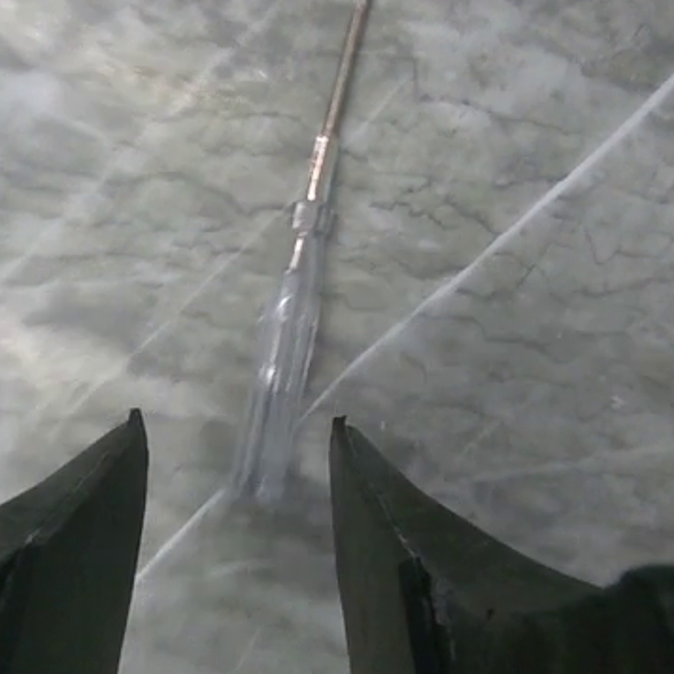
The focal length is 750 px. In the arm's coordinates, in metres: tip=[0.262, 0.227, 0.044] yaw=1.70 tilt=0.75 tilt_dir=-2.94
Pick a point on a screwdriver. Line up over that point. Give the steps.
Screwdriver: at (291, 316)
Going straight down, the gripper lands at: (250, 406)
Error right in the picture ≈ 0.010 m
Error up in the picture ≈ 0.022 m
Picture right, in the arm's axes = (cos(yaw), sin(yaw)) = (cos(1.70), sin(1.70)) = (-0.129, 0.992)
Picture up, in the arm's axes = (-sin(yaw), cos(yaw)) = (-0.992, -0.129)
Move = error right × picture right + error up × picture up = 0.010 × (-0.129, 0.992) + 0.022 × (-0.992, -0.129) = (-0.023, 0.007) m
Target = tip + move = (0.262, 0.227) + (-0.023, 0.007) = (0.239, 0.234) m
Distance to move = √((-0.023)² + 0.007²) = 0.024 m
Lined up already (within 0.02 m)? 0.024 ≥ 0.02, so no
